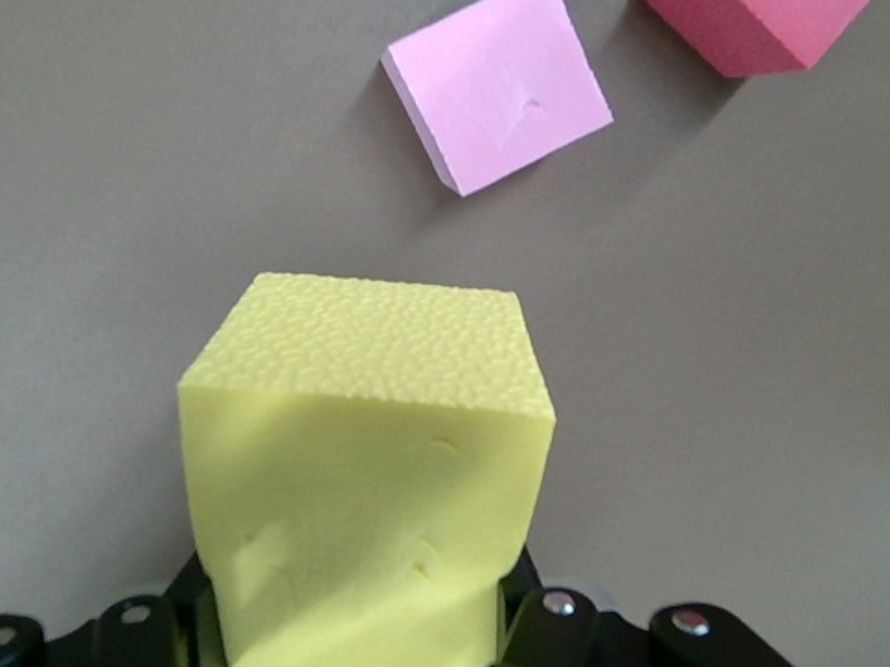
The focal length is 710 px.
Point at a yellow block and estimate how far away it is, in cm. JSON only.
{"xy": [368, 419], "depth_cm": 11.5}
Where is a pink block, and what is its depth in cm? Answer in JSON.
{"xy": [495, 85], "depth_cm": 25.4}
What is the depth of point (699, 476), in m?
0.365
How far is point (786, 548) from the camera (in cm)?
38.1
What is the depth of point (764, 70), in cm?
28.8
